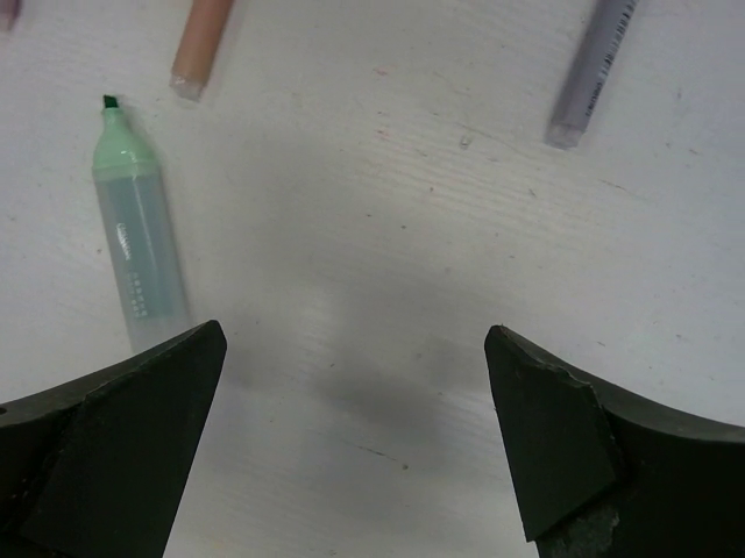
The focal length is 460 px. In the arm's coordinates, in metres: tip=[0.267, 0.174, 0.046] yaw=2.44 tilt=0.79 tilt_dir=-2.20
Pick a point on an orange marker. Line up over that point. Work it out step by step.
Orange marker: at (207, 18)
Going straight down, the gripper lands at: (363, 319)
Error right in the image ≈ -0.055 m
Error up in the image ≈ 0.110 m
Image right, in the arm's axes = (cos(yaw), sin(yaw)) = (cos(2.44), sin(2.44)) = (-0.764, 0.645)
Image up, in the arm's axes = (-sin(yaw), cos(yaw)) = (-0.645, -0.764)
Move = error right · image right + error up · image up = -0.055 · (-0.764, 0.645) + 0.110 · (-0.645, -0.764) = (-0.029, -0.120) m
Target = tip + move = (0.267, 0.174) + (-0.029, -0.120) = (0.238, 0.054) m
Distance to move = √((-0.029)² + (-0.120)²) = 0.123 m
Lined up to begin with (within 0.02 m)? 0.123 ≥ 0.02, so no
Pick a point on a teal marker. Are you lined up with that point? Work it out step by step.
Teal marker: at (128, 180)
Going straight down, the gripper lands at: (363, 319)
Error right in the image ≈ -0.084 m
Error up in the image ≈ 0.053 m
Image right, in the arm's axes = (cos(yaw), sin(yaw)) = (cos(2.44), sin(2.44)) = (-0.764, 0.645)
Image up, in the arm's axes = (-sin(yaw), cos(yaw)) = (-0.645, -0.764)
Move = error right · image right + error up · image up = -0.084 · (-0.764, 0.645) + 0.053 · (-0.645, -0.764) = (0.030, -0.095) m
Target = tip + move = (0.267, 0.174) + (0.030, -0.095) = (0.297, 0.079) m
Distance to move = √(0.030² + (-0.095)²) = 0.100 m
Lined up (within 0.02 m)? 0.100 ≥ 0.02, so no
